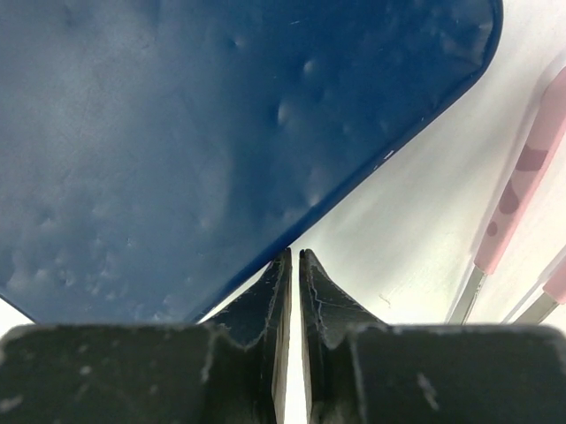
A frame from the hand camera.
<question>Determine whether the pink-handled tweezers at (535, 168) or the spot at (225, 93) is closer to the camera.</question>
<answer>spot at (225, 93)</answer>
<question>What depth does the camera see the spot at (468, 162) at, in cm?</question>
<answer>17.8</answer>
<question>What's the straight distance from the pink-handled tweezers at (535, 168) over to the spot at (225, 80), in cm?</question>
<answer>13.3</answer>
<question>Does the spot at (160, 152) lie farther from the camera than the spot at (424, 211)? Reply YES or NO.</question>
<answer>NO</answer>
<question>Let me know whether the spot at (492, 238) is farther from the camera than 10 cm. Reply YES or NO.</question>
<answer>YES</answer>
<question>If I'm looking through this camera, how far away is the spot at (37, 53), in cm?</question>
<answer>11.4</answer>
